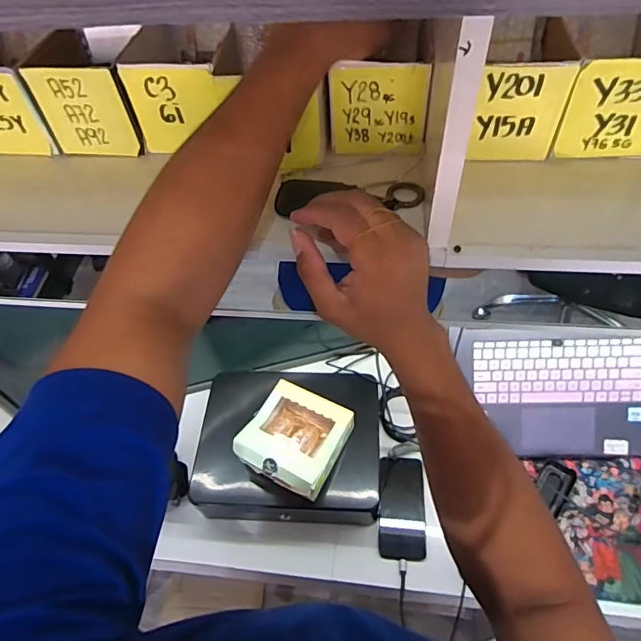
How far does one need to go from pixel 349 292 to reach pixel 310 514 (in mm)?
493

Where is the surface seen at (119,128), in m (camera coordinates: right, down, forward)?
(-0.208, -0.198, 0.486)

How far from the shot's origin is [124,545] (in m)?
0.24

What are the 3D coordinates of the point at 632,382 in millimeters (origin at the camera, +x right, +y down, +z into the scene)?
(511, 101, 770)

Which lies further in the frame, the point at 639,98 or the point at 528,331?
the point at 528,331

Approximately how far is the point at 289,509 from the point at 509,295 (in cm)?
137.1

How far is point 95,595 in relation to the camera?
0.22 meters

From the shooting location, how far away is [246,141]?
12.72 inches

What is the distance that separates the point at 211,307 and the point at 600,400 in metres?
0.71

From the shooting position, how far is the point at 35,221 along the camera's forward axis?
1.797 feet

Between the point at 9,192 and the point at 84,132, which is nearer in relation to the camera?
the point at 84,132

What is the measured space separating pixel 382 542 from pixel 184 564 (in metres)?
0.31

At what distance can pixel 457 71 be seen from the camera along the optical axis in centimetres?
28.4

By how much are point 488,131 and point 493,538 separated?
356 mm

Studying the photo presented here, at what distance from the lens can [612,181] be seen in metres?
0.47

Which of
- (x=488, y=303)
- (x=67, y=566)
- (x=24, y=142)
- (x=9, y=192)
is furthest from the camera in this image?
(x=488, y=303)

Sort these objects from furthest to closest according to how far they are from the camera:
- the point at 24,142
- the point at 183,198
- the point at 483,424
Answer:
the point at 24,142 → the point at 483,424 → the point at 183,198

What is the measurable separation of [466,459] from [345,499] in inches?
14.46

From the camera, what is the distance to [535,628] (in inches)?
13.13

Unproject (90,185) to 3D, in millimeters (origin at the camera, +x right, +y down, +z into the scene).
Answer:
(-266, -156, 544)

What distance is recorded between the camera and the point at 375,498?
2.266 feet

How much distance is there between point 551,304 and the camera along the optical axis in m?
1.74

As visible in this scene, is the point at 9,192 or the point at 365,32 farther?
the point at 9,192
